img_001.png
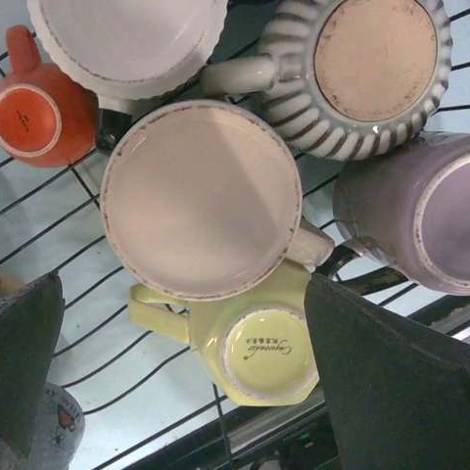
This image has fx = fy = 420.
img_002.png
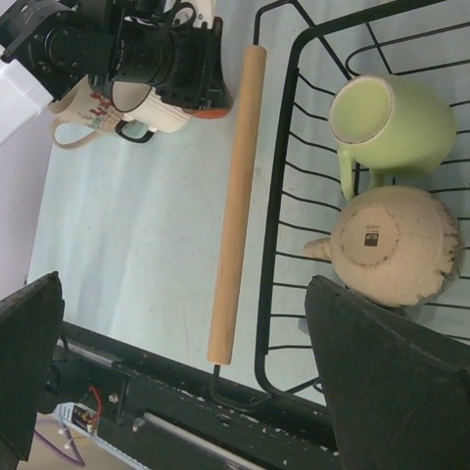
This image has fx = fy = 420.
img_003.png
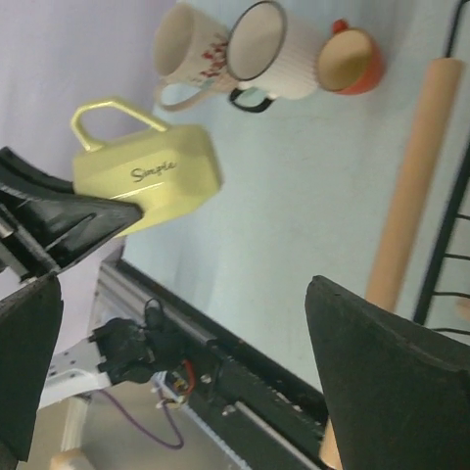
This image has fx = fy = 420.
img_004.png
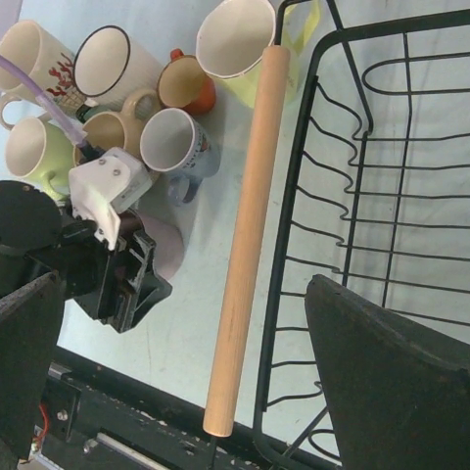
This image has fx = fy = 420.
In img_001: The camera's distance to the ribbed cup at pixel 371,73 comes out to 0.200 meters.
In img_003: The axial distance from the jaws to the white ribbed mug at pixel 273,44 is 0.386 meters.
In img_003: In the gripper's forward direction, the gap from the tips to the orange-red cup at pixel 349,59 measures 0.364 meters.
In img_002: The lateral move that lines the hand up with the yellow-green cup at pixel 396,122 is 0.162 meters to the right.
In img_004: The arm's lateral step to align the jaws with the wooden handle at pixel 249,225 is 0.040 meters to the right.
